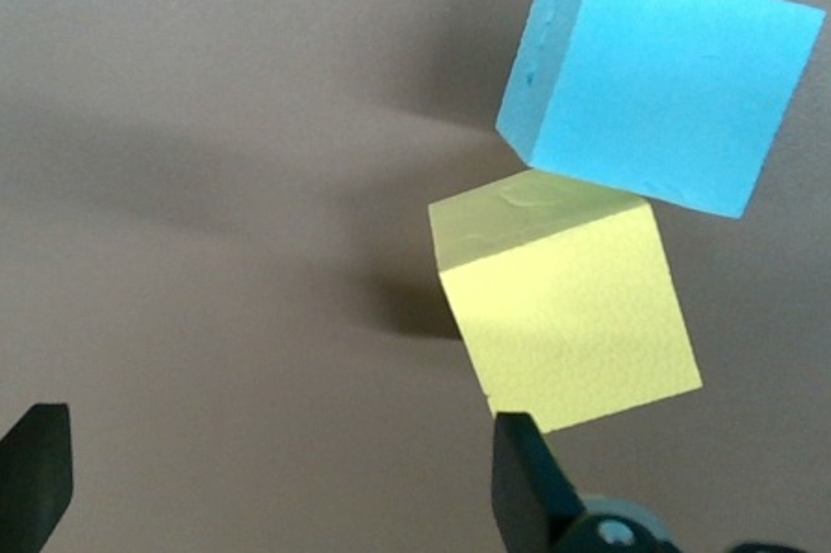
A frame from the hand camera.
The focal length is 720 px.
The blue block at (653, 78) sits seven inches from the camera.
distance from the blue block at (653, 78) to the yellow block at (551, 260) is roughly two inches
